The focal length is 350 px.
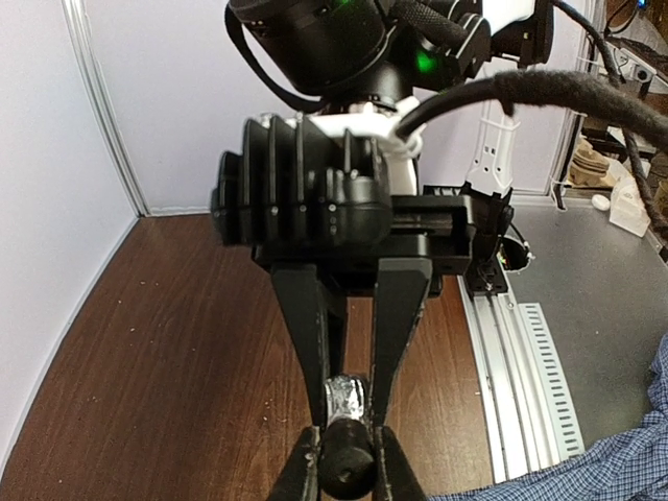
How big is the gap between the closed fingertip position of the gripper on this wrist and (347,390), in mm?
36

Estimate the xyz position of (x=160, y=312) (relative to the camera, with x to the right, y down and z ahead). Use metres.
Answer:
(-0.312, 0.088, 0.541)

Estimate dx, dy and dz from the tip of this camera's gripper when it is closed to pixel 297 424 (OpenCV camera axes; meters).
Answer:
(-0.057, 0.147, 0.304)

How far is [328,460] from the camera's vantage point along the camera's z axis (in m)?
0.07

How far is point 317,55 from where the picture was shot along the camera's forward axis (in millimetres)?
130

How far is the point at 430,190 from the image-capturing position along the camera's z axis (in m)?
0.74

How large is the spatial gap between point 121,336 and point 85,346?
3.21 inches

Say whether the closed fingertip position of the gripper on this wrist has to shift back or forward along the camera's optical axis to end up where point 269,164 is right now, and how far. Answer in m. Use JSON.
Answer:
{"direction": "back", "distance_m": 0.033}

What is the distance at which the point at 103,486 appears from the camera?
12.62 inches

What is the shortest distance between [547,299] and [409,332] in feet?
1.61

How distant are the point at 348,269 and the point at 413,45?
12.9 centimetres

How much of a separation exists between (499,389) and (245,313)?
0.39m

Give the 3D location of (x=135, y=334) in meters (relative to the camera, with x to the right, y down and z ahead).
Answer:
(-0.347, 0.122, 0.508)

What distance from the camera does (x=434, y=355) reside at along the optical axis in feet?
1.51

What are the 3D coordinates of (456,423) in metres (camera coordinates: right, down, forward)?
(0.138, 0.198, 0.384)

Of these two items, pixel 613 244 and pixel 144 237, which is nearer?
pixel 613 244

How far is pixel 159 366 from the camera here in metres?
0.46

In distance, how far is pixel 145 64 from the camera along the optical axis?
56.8 cm

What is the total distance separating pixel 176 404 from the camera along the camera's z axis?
0.42m

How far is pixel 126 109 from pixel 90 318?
0.46m

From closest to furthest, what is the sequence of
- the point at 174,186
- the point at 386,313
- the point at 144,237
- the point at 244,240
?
the point at 244,240 < the point at 386,313 < the point at 144,237 < the point at 174,186

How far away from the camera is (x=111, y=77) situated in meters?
0.58

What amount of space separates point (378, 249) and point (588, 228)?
721mm

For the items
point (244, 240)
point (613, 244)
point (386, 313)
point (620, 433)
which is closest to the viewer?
point (244, 240)

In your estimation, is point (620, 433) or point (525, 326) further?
point (525, 326)

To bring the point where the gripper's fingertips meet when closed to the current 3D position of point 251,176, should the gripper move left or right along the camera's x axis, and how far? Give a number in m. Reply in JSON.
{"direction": "left", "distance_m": 0.018}

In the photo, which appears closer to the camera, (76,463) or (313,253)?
(313,253)
